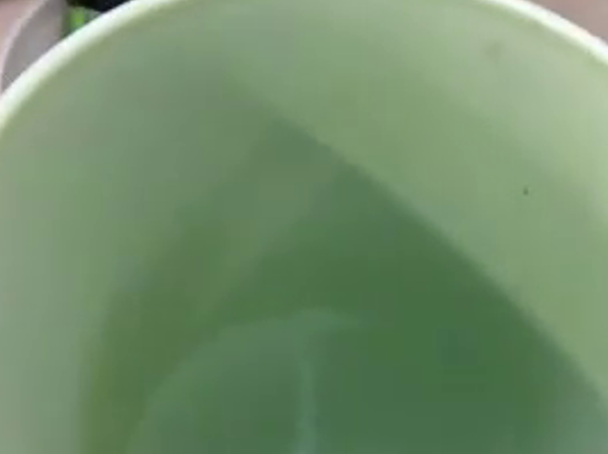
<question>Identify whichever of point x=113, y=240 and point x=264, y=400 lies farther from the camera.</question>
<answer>point x=264, y=400</answer>
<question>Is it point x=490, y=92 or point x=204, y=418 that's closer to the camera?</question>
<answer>point x=490, y=92</answer>
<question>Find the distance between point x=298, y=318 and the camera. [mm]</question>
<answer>roughly 152 mm</answer>
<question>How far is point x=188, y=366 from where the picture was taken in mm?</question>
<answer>roughly 147 mm</answer>
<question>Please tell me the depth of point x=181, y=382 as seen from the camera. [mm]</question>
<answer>roughly 148 mm</answer>
